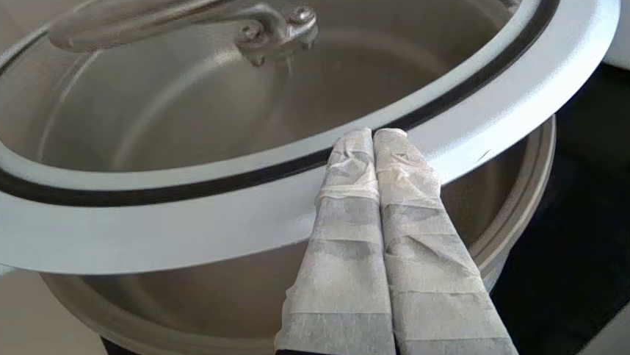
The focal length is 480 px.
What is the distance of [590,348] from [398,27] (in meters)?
0.259

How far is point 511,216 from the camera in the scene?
0.218 m

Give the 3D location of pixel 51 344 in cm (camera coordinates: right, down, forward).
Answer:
(-18.8, 11.9, 34.8)

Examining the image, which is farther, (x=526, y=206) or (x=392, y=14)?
(x=392, y=14)

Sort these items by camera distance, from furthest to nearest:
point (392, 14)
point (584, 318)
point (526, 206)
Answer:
point (392, 14) > point (584, 318) > point (526, 206)

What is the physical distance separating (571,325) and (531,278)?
38 mm

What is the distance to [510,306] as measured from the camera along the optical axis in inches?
12.33

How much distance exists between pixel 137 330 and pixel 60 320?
0.177 metres

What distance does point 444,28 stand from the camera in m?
0.341

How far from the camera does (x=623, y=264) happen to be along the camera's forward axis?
31.7cm

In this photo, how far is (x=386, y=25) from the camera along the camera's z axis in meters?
0.370

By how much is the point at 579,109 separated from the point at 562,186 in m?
0.077

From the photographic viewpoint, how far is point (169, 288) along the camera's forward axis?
311 mm

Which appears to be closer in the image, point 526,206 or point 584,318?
point 526,206

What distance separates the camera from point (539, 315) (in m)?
0.307

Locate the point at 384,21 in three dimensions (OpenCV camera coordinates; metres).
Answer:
(0.054, -0.122, 0.369)

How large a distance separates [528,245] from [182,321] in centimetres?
23.9

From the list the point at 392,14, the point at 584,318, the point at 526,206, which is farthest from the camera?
the point at 392,14

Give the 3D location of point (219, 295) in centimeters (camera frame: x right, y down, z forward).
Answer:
(-6.2, 7.7, 31.4)

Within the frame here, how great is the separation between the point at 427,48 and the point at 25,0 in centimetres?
31.4

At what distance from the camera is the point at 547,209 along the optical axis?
1.140ft

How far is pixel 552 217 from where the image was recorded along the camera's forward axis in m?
0.343
